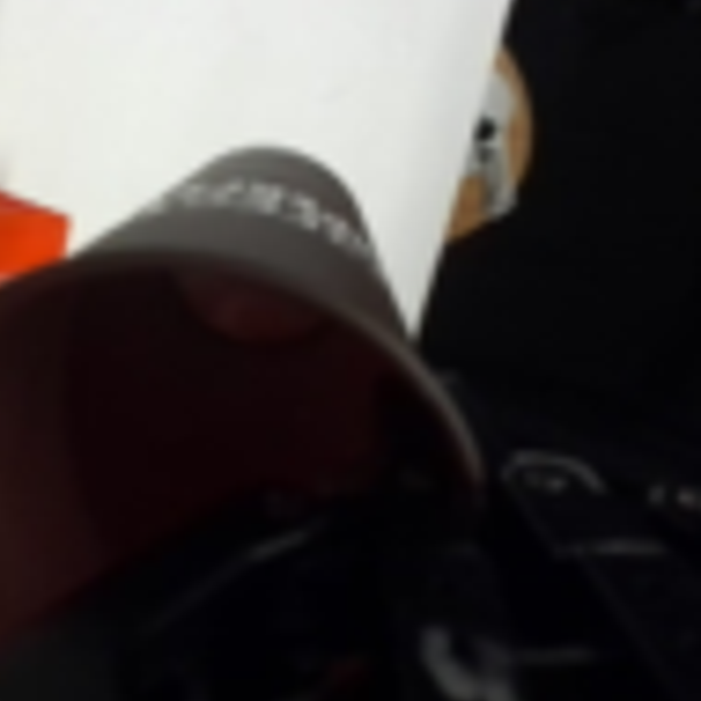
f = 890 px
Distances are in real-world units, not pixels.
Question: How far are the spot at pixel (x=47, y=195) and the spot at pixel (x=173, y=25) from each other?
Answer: 11.0 cm.

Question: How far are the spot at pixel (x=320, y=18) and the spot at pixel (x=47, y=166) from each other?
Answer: 21.1 cm.

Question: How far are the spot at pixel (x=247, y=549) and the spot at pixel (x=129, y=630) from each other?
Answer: 1.8 cm.

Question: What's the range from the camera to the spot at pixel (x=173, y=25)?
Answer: 44.0 cm.

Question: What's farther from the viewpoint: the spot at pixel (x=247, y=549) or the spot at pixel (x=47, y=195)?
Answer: The spot at pixel (x=47, y=195).

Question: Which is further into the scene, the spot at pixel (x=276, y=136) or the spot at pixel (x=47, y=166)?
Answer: The spot at pixel (x=276, y=136).

